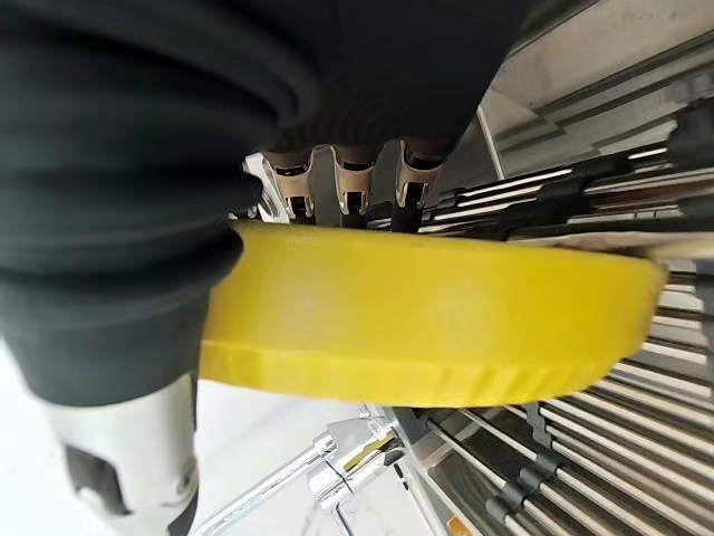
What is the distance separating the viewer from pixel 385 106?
0.250 feet

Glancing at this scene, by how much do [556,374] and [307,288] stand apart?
71 mm

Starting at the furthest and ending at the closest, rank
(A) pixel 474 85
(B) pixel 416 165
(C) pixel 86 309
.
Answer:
(B) pixel 416 165
(A) pixel 474 85
(C) pixel 86 309

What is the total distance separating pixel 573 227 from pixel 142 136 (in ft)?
0.36

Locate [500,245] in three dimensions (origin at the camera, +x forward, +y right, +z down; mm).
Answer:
(90, 41, -10)

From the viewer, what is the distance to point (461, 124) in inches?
3.40

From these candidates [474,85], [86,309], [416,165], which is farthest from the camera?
[416,165]

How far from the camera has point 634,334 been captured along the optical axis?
0.10 metres

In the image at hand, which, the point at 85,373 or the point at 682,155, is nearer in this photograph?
the point at 85,373

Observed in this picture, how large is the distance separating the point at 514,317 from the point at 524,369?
0.02 meters

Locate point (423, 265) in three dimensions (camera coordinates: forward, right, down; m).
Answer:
(0.088, 0.021, -0.005)

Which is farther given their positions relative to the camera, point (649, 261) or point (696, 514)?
point (696, 514)

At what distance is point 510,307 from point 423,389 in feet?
0.10

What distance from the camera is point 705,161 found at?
0.266 feet

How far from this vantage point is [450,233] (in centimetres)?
14.9

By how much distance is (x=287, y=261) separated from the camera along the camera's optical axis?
8.5 centimetres

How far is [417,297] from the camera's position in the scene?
0.09 m

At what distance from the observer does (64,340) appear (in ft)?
0.18

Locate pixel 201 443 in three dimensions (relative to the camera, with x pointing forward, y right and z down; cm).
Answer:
(54.0, -21.0, 24.2)

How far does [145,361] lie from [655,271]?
0.395 ft

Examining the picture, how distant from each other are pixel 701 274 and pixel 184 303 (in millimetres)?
136

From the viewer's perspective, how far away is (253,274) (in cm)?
8.7

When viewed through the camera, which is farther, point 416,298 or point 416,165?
point 416,165
